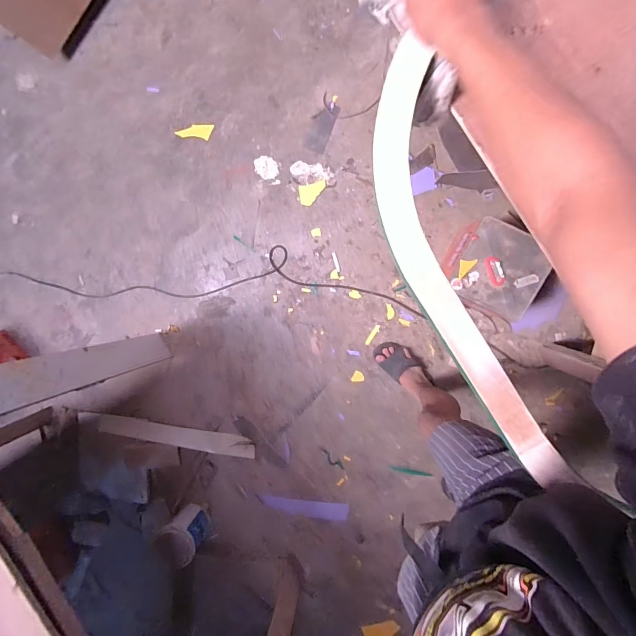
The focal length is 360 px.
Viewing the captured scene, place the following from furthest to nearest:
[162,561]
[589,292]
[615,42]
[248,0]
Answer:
1. [162,561]
2. [248,0]
3. [615,42]
4. [589,292]

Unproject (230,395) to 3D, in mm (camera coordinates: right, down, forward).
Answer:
(-352, 312, 1449)

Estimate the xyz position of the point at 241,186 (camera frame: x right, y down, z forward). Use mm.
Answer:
(-292, -505, 1374)

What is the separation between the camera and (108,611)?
1466mm

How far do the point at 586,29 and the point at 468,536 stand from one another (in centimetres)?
67.2

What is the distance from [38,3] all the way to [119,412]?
1486 millimetres

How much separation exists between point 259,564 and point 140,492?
1.959 ft

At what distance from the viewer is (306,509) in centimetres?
148.2

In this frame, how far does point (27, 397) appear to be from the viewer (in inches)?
32.01

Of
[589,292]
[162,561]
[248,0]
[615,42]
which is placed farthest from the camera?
[162,561]

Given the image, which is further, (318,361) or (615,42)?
(318,361)

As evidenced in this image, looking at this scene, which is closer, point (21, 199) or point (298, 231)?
point (298, 231)

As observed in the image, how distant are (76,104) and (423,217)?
142.7cm

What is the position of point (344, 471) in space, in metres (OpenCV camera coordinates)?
(0.103, 0.609, 1.418)

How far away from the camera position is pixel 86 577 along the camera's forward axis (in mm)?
1475

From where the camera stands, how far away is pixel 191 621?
1.542 metres

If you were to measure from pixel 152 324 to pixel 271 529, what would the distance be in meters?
1.006

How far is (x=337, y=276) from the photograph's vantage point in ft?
4.449

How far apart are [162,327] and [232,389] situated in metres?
0.395

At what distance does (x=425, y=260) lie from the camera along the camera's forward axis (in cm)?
44.7

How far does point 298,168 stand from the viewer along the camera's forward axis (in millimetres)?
1334

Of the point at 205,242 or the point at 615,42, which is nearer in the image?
the point at 615,42

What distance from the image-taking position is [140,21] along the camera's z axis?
135.0cm
